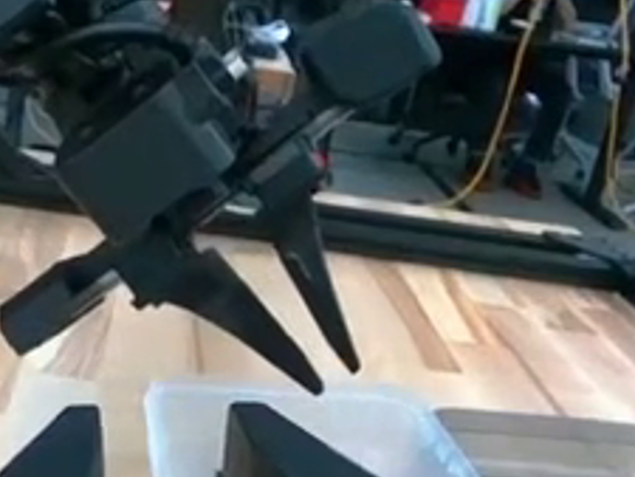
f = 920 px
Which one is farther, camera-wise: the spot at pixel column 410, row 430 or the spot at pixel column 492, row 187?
the spot at pixel column 492, row 187
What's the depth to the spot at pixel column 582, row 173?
4531mm
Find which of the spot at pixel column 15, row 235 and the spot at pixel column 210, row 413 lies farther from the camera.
the spot at pixel column 15, row 235
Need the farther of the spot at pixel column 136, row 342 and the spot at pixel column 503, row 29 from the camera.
the spot at pixel column 503, row 29
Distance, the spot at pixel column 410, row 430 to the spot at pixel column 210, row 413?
94mm
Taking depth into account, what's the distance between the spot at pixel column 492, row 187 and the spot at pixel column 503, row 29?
705mm
